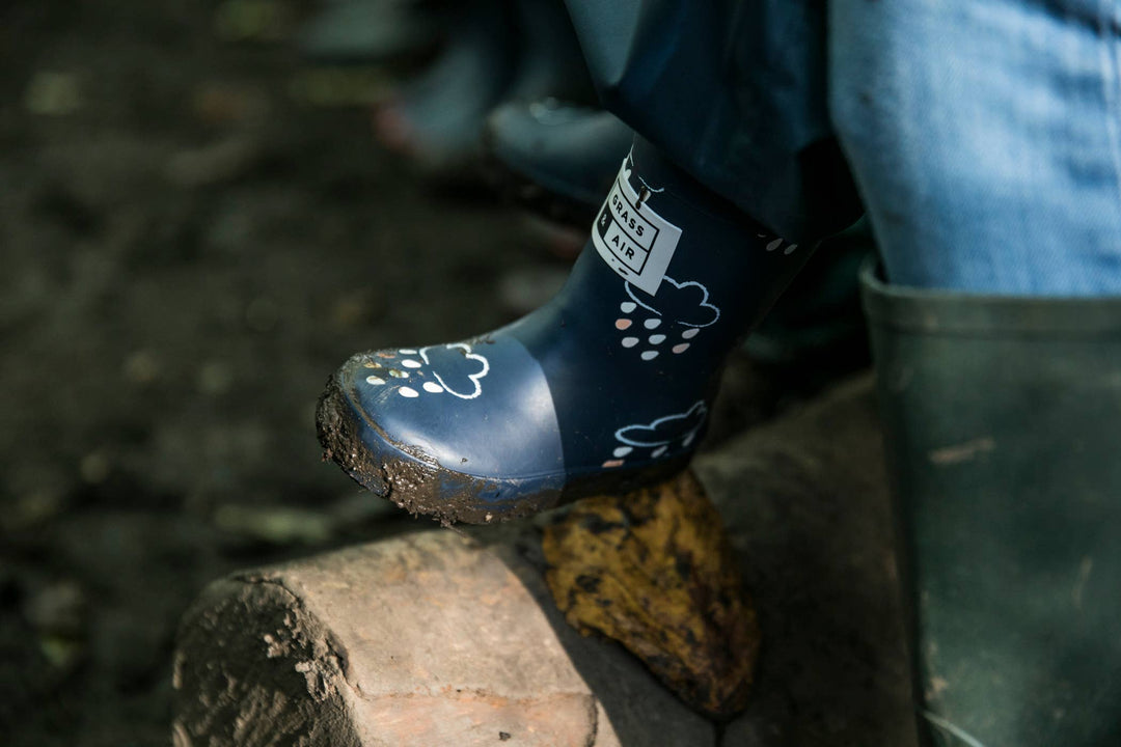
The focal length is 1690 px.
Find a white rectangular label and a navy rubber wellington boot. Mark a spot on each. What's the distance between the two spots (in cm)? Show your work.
White rectangular label: at (633, 237), depth ≈ 70.7 cm
Navy rubber wellington boot: at (570, 366), depth ≈ 74.2 cm
Difference in the image plane ≈ 6.0 cm
Depth difference = 74.2 - 70.7 = 3.5 cm
Distance = √(difference in the image plane² + depth difference²) = √(6.0² + 3.5²) = 6.9 cm
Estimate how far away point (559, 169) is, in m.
0.96
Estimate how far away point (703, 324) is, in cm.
71.9
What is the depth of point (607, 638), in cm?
78.5
